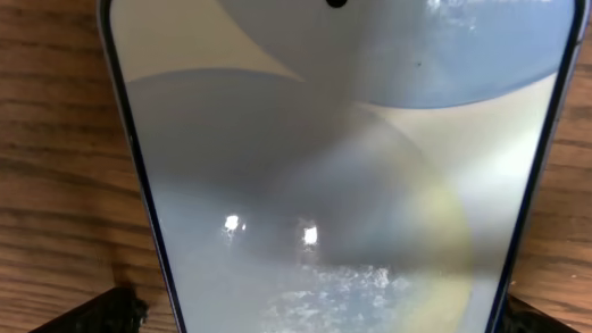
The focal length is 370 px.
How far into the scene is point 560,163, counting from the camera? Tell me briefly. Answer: Roughly 74 millimetres.
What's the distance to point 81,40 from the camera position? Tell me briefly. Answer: The depth is 69 millimetres.
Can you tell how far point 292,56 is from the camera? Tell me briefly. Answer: Somewhere near 63 millimetres.
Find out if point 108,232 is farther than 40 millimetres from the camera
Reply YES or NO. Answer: YES
